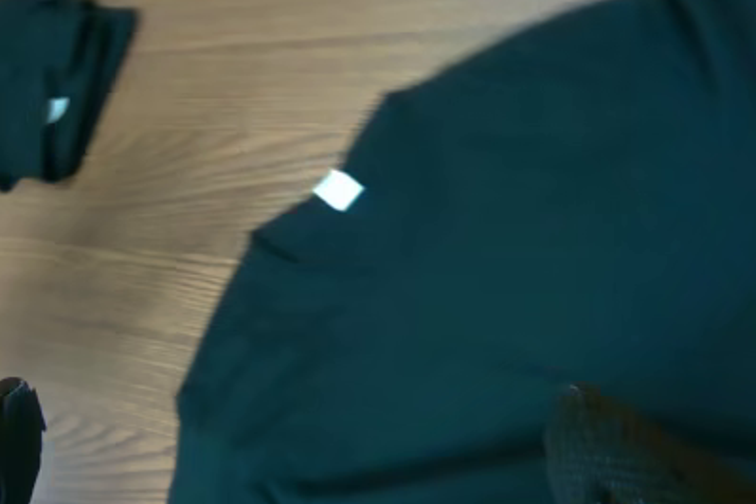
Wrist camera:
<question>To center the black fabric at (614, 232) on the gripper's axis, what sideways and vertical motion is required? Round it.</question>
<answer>You'd move 9 inches right and 5 inches down.</answer>
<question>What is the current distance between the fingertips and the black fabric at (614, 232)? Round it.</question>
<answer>16 inches away.</answer>
